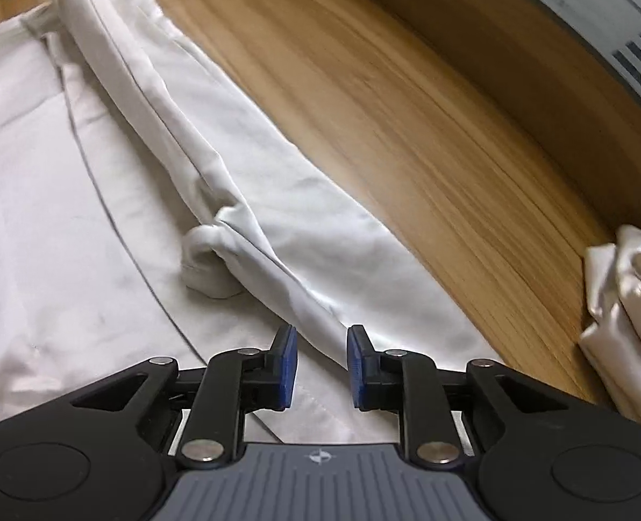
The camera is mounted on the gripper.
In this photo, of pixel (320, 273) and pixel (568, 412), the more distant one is pixel (320, 273).
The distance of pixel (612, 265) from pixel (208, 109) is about 38 centimetres.
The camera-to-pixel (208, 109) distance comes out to 30 centimetres.
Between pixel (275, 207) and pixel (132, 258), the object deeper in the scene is pixel (275, 207).
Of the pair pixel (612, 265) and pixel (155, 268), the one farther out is pixel (612, 265).
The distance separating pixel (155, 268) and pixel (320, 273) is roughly 10 centimetres.
